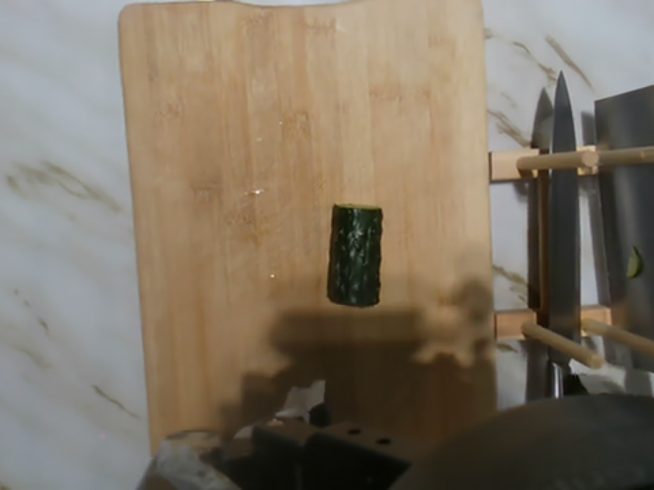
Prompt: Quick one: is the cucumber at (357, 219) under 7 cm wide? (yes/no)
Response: Yes

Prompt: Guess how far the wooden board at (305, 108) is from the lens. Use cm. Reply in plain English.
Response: Around 40.2 cm.

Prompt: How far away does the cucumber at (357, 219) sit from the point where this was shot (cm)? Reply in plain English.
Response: 37.9 cm, roughly.

